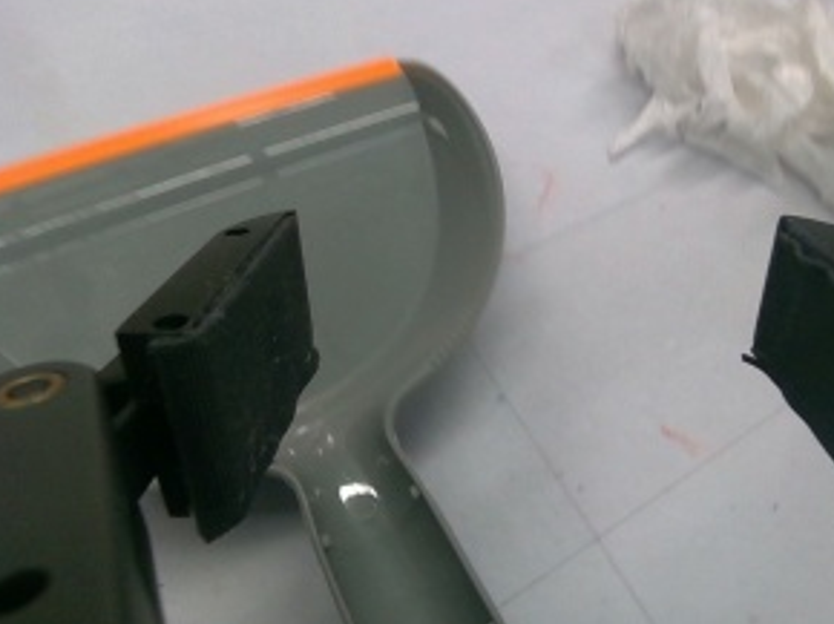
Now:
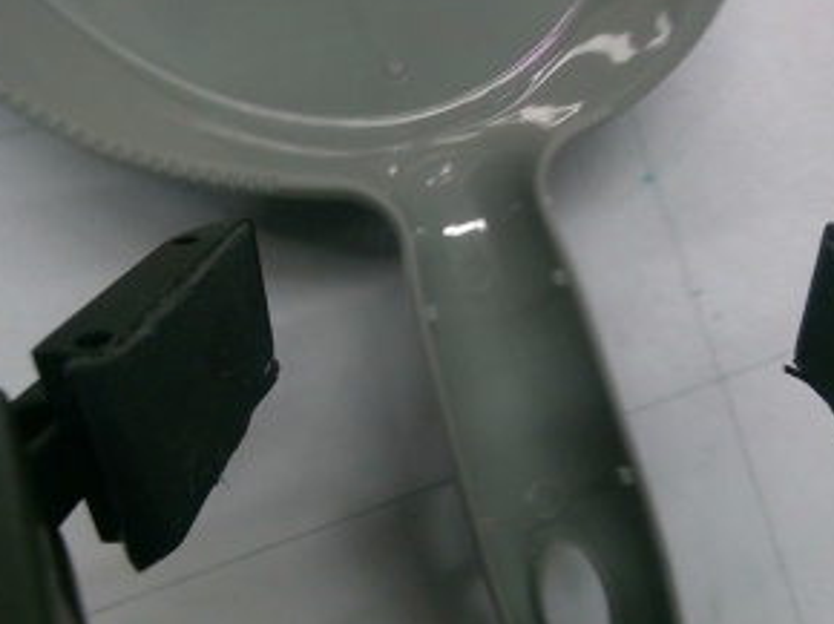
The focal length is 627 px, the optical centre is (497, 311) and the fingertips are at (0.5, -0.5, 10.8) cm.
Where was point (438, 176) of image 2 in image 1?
[325, 445]
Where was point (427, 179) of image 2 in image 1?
[317, 450]
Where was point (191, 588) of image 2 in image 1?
out of view
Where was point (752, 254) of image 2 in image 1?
[595, 434]
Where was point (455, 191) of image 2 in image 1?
[338, 451]
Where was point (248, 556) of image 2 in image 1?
out of view
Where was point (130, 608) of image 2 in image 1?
out of view
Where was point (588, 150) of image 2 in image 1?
[450, 389]
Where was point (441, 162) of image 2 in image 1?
[325, 434]
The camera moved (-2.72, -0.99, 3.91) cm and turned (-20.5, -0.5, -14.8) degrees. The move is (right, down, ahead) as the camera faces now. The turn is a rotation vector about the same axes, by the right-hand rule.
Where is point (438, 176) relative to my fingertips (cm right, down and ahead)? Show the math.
Same point in image 1: (325, 445)
Lens distortion: small
Corrected for the turn = (325, 445) rotated by (20.5, 0.5, 14.8) degrees = (331, 173)
Shift in x = 331 − 438 = -107 px
Pixels from centre = 331 − 497 = -166 px
Depth = (focal length × move right − pixels from centre × move ahead) / shift = (627 × (-2.72) − (-166) × 3.91) / (-107) = (-1705.44 − (-649.06)) / (-107) = -1056.38 / (-107) = 9.9 cm
Right of the camera = (x − centre x) × depth / focal length = (438 − 497) × 9.9 / 627 = -0.9 cm
Down from the camera = (y − centre y) × depth / focal length = (176 − 311) × 9.9 / 627 = -2.1 cm
From the fingertips = (right, down, depth) − fingertips = (-0.9, -2.1, 9.9) − (0.5, -0.5, 10.8) = (-1.4, -1.6, -0.9) cm
Between the fingers? no
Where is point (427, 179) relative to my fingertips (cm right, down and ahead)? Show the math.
Same point in image 1: (317, 450)
Lens distortion: small
Corrected for the turn = (317, 450) rotated by (20.5, 0.5, 14.8) degrees = (323, 175)
Shift in x = 323 − 427 = -104 px
Pixels from centre = 323 − 497 = -174 px
Depth = (focal length × move right − pixels from centre × move ahead) / shift = (627 × (-2.72) − (-174) × 3.91) / (-104) = (-1705.44 − (-680.34)) / (-104) = -1025.1 / (-104) = 9.9 cm
Right of the camera = (x − centre x) × depth / focal length = (427 − 497) × 9.9 / 627 = -1.1 cm
Down from the camera = (y − centre y) × depth / focal length = (179 − 311) × 9.9 / 627 = -2.1 cm
From the fingertips = (right, down, depth) − fingertips = (-1.1, -2.1, 9.9) − (0.5, -0.5, 10.8) = (-1.6, -1.6, -0.9) cm
Between the fingers? no
